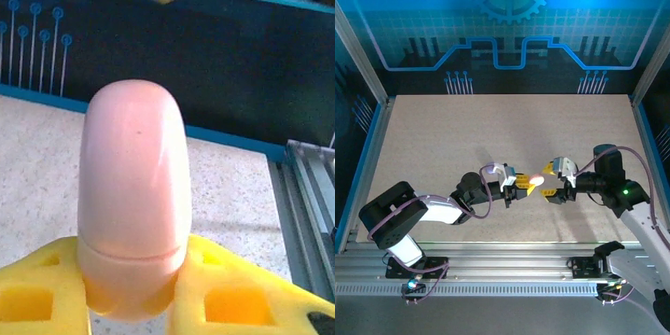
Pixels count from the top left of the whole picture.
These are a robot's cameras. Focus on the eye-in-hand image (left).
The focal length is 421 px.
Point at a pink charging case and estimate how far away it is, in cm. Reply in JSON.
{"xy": [133, 177], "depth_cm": 6.9}
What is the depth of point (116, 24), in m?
0.63
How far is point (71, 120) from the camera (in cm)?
60.5
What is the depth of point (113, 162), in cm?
7.0
